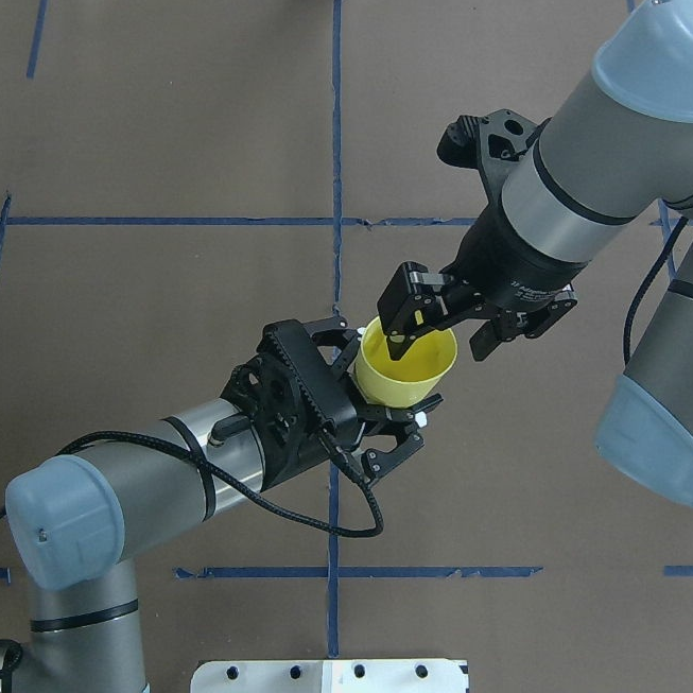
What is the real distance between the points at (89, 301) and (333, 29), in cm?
48.3
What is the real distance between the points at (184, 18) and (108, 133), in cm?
20.1
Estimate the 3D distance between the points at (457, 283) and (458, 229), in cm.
39.1
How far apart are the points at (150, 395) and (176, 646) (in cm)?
25.9
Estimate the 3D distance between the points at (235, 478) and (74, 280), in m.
0.47
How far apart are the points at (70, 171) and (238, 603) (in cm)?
55.1
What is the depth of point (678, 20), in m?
0.34
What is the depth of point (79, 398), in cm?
81.9
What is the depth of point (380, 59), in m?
0.98
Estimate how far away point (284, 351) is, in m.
0.48
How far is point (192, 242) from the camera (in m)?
0.89
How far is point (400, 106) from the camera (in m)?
0.96
